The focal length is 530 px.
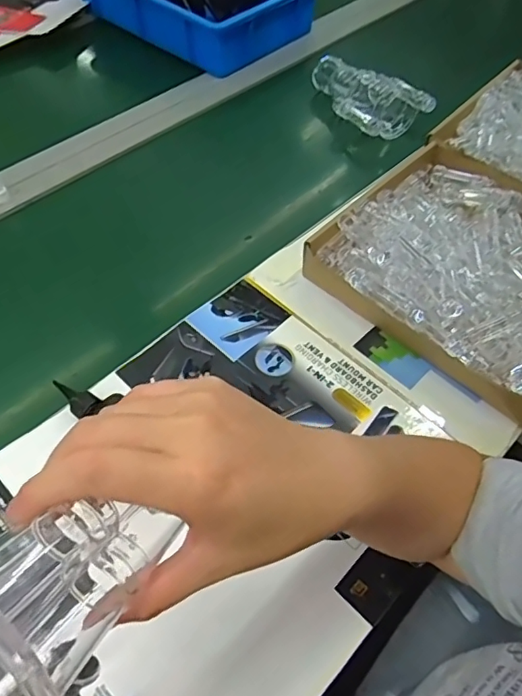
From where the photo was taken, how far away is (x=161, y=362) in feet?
1.846

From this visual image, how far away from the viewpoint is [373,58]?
1.506 meters

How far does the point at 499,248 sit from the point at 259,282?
0.277 meters

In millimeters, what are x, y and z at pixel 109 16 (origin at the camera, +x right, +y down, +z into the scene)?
(-289, -636, 1013)

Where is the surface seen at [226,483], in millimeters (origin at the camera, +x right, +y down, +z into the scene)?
(-13, 53, 209)

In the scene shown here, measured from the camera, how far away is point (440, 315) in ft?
1.745

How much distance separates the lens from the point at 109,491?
0.192 metres

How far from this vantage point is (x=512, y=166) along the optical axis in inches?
25.67

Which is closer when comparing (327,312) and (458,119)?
(327,312)

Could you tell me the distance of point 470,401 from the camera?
20.78 inches

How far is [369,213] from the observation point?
23.62 inches

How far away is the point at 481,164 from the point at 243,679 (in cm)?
61.7

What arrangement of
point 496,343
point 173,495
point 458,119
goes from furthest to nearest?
1. point 458,119
2. point 496,343
3. point 173,495

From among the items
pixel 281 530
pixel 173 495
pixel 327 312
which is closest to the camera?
pixel 173 495

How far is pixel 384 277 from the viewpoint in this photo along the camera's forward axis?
541mm

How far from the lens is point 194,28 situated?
858 millimetres

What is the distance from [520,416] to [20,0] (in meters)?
1.240

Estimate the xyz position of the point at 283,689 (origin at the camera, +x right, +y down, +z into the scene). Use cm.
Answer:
(1.7, 25.6, 40.2)

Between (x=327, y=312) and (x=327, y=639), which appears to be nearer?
(x=327, y=639)

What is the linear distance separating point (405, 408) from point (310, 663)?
0.239 meters

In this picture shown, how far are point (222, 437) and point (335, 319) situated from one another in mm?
397

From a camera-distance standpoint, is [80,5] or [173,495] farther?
[80,5]

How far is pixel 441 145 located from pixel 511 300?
0.258 m
